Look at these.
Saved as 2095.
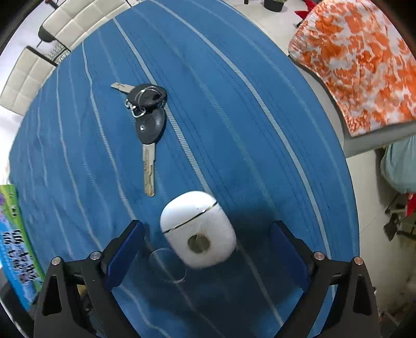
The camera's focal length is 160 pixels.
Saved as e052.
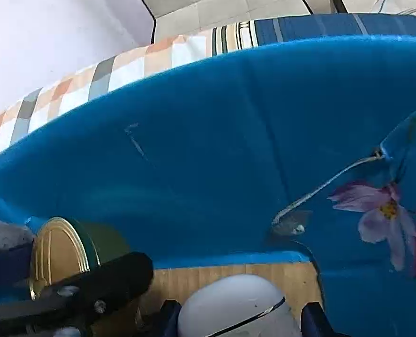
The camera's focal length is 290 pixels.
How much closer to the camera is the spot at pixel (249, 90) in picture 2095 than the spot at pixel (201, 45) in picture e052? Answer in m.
0.113
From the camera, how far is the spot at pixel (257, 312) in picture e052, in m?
0.090
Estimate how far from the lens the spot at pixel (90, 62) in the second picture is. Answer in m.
0.747
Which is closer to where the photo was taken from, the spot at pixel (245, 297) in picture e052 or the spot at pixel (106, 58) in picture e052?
spot at pixel (245, 297) in picture e052
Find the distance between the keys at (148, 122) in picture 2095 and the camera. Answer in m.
0.118
